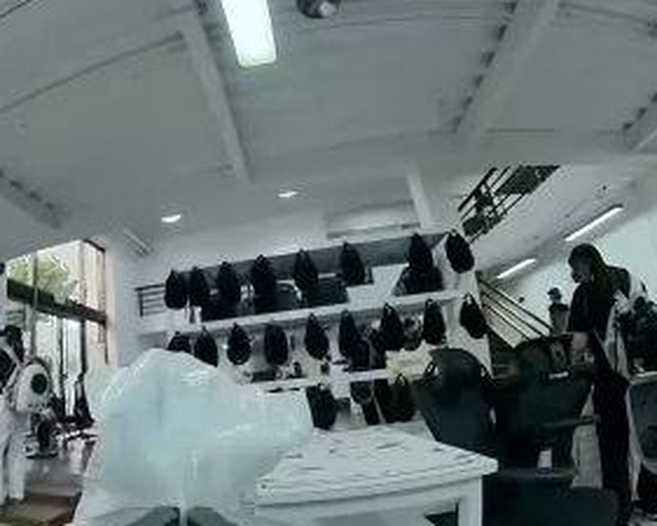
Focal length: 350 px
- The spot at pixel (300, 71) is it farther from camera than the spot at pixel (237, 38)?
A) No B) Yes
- B)
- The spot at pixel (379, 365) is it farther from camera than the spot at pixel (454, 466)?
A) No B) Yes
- B)
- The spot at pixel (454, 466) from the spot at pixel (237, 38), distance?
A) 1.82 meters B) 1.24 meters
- A)
